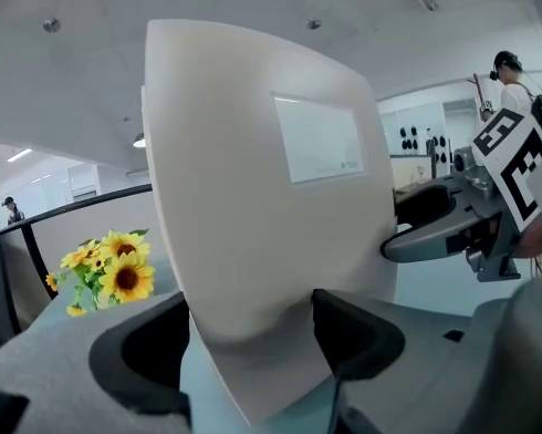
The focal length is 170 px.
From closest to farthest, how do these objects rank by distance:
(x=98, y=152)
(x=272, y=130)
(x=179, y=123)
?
(x=179, y=123)
(x=272, y=130)
(x=98, y=152)

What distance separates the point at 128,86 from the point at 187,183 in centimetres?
435.0

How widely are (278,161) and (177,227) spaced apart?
72 mm

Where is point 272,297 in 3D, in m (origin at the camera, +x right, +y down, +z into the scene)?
(0.002, 0.052, 0.102)

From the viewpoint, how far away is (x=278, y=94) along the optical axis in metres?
0.103

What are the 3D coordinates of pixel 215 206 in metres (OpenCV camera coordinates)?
(-0.030, -0.006, 0.086)

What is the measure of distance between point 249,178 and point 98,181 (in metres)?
5.818

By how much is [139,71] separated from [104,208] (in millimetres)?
3685

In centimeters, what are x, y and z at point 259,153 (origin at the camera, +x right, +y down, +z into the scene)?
(-0.7, -3.9, 9.8)

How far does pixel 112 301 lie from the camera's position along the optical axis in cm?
16.3

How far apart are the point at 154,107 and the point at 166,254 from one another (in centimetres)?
56.8

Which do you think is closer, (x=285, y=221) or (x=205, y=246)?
(x=205, y=246)

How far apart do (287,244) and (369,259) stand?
0.099 meters

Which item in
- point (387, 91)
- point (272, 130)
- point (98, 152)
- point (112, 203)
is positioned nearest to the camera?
point (272, 130)

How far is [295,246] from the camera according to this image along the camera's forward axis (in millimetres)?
109

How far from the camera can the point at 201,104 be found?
0.081 metres

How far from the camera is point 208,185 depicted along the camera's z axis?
84 millimetres

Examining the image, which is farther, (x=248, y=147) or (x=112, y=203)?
(x=112, y=203)

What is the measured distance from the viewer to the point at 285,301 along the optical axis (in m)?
0.106

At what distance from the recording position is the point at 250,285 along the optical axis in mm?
95

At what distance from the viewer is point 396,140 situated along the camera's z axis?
391.1 centimetres

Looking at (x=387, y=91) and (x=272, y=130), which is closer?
(x=272, y=130)

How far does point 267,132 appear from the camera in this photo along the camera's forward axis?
0.100 meters
